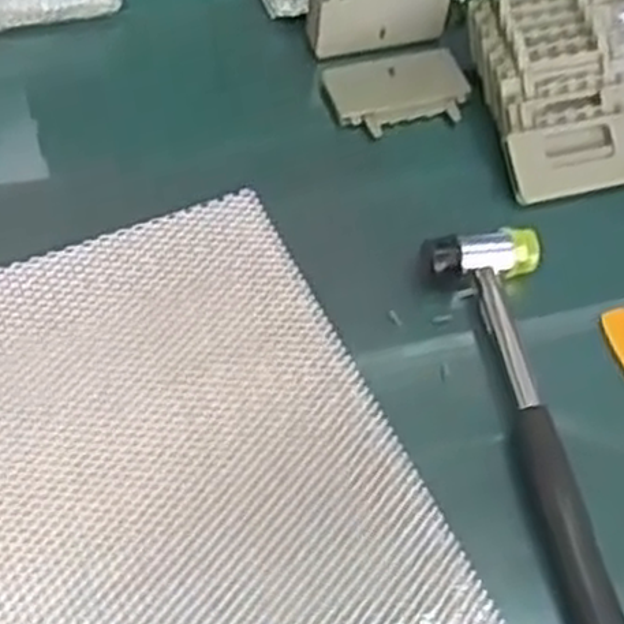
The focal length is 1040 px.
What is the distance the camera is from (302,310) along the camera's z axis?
1.819 feet

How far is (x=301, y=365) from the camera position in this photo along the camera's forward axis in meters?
0.535

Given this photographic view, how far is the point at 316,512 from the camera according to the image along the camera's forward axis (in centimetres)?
49.3

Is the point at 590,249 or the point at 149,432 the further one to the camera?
the point at 590,249

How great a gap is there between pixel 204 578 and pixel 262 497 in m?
0.050

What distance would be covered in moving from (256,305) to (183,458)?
96mm

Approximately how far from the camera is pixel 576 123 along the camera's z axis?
637mm

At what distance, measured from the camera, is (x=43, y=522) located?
18.69 inches

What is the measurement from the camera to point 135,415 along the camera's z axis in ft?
1.695

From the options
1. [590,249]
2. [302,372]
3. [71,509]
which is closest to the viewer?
[71,509]

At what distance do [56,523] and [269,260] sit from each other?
18.5cm

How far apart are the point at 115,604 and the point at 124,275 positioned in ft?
0.609

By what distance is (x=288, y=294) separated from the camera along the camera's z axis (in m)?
0.558

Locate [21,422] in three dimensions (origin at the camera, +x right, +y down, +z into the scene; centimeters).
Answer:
(-14.4, 5.5, 50.4)

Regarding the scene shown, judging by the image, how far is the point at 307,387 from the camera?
0.528 metres

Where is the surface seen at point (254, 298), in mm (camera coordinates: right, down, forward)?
(-31, -7, 557)

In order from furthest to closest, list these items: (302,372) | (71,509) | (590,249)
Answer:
(590,249) > (302,372) > (71,509)

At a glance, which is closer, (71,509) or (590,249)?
(71,509)

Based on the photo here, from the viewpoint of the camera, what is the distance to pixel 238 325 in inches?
21.57

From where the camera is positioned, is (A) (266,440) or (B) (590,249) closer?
(A) (266,440)

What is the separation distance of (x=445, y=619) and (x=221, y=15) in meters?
0.450

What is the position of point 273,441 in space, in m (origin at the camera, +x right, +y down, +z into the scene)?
(-0.019, 0.064, 0.511)

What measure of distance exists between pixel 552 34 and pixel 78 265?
31.8 centimetres
